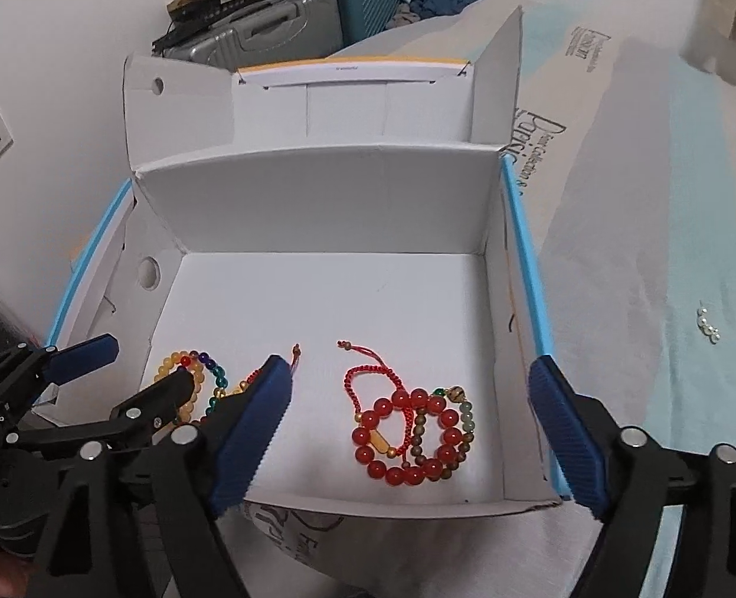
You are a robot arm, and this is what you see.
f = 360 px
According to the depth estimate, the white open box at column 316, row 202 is 30.0 centimeters from the camera.
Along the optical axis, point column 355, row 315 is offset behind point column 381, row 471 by 7.1 centimeters.
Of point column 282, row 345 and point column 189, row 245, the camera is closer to point column 282, row 345.
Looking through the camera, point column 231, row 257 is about 36.6 centimeters away.
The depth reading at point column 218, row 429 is 7.9 centimeters.
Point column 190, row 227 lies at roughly 34.0 centimeters from the camera.
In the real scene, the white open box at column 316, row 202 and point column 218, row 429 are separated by 24.8 centimeters, point to point.
